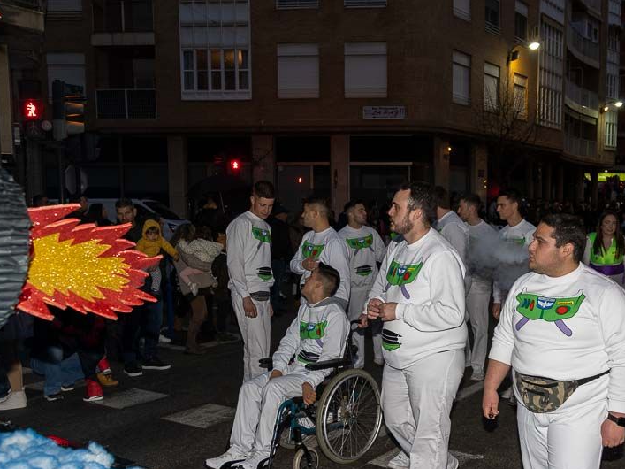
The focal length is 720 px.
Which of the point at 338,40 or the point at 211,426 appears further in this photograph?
the point at 338,40

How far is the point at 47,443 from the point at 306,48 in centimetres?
2686

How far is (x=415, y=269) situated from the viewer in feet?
14.9

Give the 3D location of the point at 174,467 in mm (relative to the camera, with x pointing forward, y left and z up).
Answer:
(5906, 1115, -1898)

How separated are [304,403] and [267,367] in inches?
20.7

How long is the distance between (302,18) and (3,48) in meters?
15.3

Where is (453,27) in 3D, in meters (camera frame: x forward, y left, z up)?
(28.12, -5.54, 8.04)

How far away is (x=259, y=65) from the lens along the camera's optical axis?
28.3m

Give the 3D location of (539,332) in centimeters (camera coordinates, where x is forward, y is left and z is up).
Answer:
(363, -118, -51)

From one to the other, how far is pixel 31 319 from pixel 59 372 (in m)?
0.78

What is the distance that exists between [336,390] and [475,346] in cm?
335

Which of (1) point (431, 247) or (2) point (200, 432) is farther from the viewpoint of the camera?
(2) point (200, 432)

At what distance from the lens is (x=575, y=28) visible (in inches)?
1642

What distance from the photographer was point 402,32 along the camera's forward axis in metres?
27.1

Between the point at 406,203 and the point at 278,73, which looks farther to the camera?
the point at 278,73

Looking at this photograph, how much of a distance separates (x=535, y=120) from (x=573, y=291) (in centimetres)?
3210

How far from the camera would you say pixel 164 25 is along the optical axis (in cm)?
2903

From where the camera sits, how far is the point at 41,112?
12726mm

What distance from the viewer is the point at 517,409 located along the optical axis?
3845 mm

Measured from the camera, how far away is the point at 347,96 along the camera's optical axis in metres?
27.8

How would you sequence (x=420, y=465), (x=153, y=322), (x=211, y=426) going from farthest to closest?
(x=153, y=322) → (x=211, y=426) → (x=420, y=465)

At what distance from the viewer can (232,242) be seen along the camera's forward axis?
725 centimetres

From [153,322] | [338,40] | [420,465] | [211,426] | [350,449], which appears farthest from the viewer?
[338,40]
